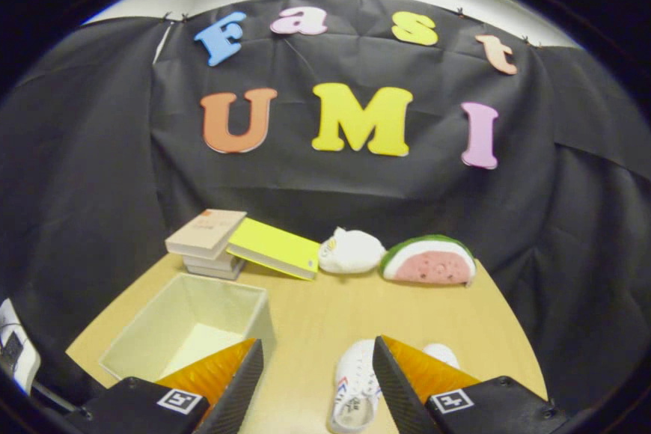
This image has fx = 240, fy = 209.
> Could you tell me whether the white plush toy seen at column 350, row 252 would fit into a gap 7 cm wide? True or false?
False.
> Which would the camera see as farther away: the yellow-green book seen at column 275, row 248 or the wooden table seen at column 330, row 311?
It would be the yellow-green book.
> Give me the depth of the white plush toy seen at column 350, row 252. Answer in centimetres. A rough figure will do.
It's 66 cm away.
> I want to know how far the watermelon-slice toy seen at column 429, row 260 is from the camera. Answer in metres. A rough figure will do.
Estimated at 0.62 m.
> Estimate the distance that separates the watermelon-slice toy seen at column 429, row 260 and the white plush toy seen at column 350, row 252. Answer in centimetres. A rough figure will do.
roughly 23 cm
